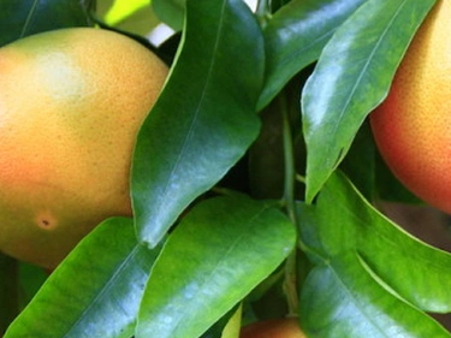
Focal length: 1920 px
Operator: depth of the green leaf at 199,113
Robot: about 73.7 centimeters
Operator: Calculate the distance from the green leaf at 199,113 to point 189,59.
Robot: about 2.4 centimeters
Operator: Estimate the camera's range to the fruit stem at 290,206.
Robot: about 75.1 centimeters
